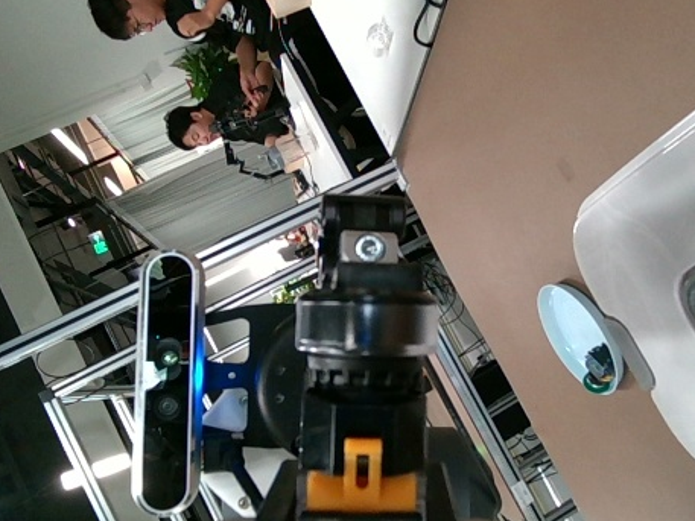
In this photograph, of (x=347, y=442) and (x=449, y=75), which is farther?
(x=449, y=75)

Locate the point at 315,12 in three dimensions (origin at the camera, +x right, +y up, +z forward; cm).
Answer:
(-7.4, 60.4, 147.0)

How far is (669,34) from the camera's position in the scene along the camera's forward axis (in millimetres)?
467

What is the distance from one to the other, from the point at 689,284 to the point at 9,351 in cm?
158.6

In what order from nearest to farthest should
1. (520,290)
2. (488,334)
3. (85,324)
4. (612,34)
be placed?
(612,34)
(520,290)
(488,334)
(85,324)

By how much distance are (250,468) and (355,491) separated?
0.168 metres

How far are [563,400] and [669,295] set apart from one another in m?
0.790

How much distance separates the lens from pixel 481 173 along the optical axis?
0.964 m

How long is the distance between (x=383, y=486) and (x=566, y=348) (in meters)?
0.867

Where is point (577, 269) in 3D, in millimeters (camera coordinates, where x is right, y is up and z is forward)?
(322, -13, 799)

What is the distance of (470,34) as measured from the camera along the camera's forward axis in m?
0.790

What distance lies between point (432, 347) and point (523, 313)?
0.983 meters

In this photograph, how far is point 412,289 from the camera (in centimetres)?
14.3

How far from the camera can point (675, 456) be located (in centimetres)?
76.2

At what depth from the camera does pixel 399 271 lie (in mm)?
148

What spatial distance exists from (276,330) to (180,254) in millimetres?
56

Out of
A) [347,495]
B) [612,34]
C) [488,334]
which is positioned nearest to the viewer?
[347,495]

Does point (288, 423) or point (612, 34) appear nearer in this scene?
point (288, 423)

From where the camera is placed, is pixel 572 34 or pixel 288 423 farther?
pixel 572 34

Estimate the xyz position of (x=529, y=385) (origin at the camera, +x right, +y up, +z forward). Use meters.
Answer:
(0.392, -0.268, 1.223)

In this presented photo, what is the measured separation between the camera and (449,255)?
4.395 ft

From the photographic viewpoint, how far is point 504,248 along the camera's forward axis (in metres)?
1.021

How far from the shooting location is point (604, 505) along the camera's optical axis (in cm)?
112.0
